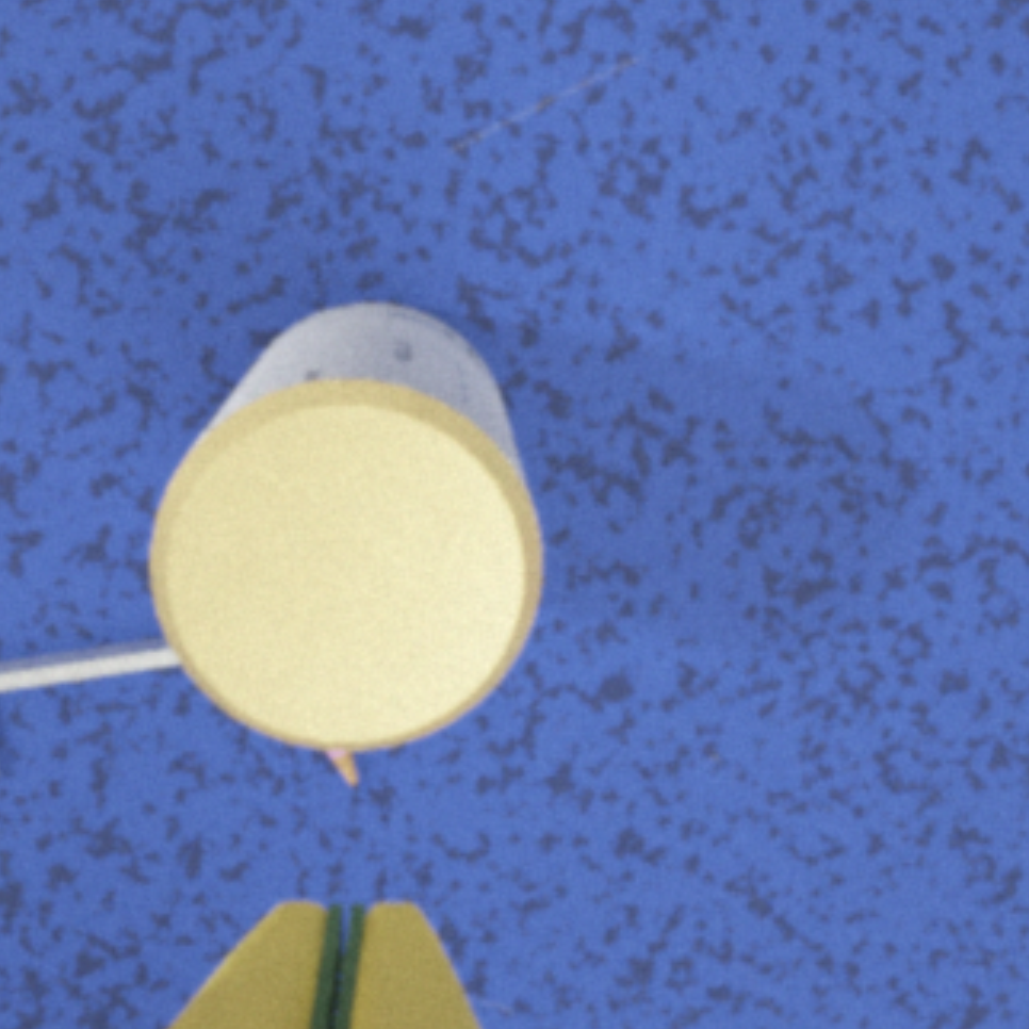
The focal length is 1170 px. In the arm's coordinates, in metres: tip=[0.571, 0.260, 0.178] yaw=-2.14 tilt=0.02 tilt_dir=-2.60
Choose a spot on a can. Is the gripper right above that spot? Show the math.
Can: pixel (349, 535)
Spot straight below the gripper: (377, 621)
Error right in the image ~ -0.005 m
Error up in the image ~ 0.017 m
Image right, in the arm's axes = (cos(yaw), sin(yaw)) = (cos(-2.14), sin(-2.14)) = (-0.539, -0.842)
Image up, in the arm's axes = (-sin(yaw), cos(yaw)) = (0.842, -0.539)
Move = error right * image right + error up * image up = -0.005 * (-0.539, -0.842) + 0.017 * (0.842, -0.539) = (0.017, -0.005) m
Target = tip + move = (0.571, 0.260) + (0.017, -0.005) = (0.588, 0.255) m
Length of the move = sqrt(0.017**2 + (-0.005)**2) = 0.018 m
Lined up (within 0.02 m)? 0.018 < 0.02, so yes
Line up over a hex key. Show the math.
Hex key: pixel (33, 672)
Spot straight below the gripper: (377, 621)
Error right in the image ~ -0.098 m
Error up in the image ~ -0.059 m
Image right, in the arm's axes = (cos(yaw), sin(yaw)) = (cos(-2.14), sin(-2.14)) = (-0.539, -0.842)
Image up, in the arm's axes = (-sin(yaw), cos(yaw)) = (0.842, -0.539)
Move = error right * image right + error up * image up = -0.098 * (-0.539, -0.842) + (-0.059) * (0.842, -0.539) = (0.003, 0.114) m
Target = tip + move = (0.571, 0.260) + (0.003, 0.114) = (0.574, 0.374) m
Length of the move = sqrt(0.003**2 + 0.114**2) = 0.114 m
Lined up to begin with (within 0.02 m)? 0.114 >= 0.02, so no
